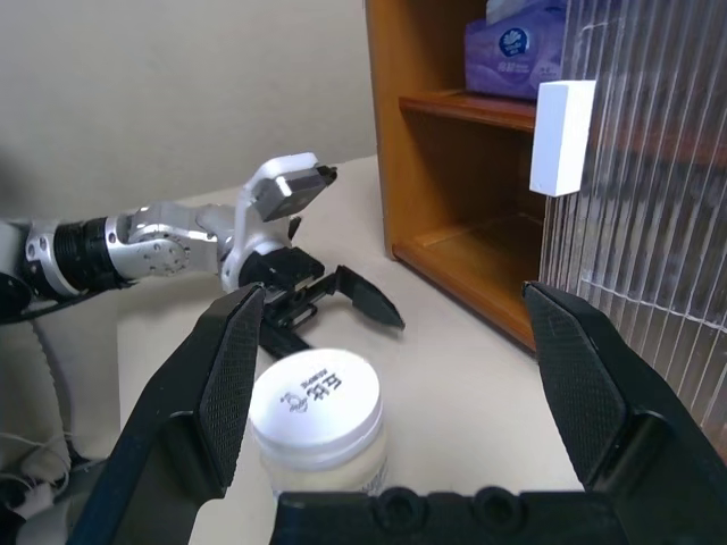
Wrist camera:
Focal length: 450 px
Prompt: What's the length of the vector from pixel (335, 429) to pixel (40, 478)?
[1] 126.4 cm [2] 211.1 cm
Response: 1

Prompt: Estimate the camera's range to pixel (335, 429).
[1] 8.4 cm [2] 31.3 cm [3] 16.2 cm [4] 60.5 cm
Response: 3

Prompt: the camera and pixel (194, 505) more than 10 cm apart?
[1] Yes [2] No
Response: 2

